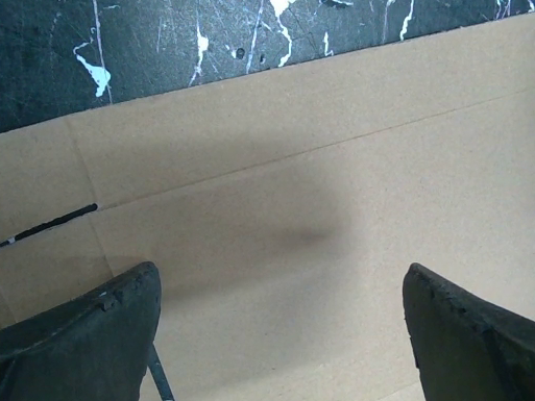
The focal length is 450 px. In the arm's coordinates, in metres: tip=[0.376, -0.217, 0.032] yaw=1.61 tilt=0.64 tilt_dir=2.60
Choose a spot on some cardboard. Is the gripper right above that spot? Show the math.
Cardboard: at (287, 179)
Spot straight below the gripper: (264, 250)
Error right in the picture ≈ 0.009 m
Error up in the picture ≈ 0.026 m
Picture right, in the arm's axes = (cos(yaw), sin(yaw)) = (cos(1.61), sin(1.61)) = (-0.039, 0.999)
Picture up, in the arm's axes = (-sin(yaw), cos(yaw)) = (-0.999, -0.039)
Move = error right × picture right + error up × picture up = 0.009 × (-0.039, 0.999) + 0.026 × (-0.999, -0.039) = (-0.026, 0.008) m
Target = tip + move = (0.376, -0.217) + (-0.026, 0.008) = (0.350, -0.209) m
Length of the move = √((-0.026)² + 0.008²) = 0.027 m
Lined up (within 0.02 m)? 0.027 ≥ 0.02, so no
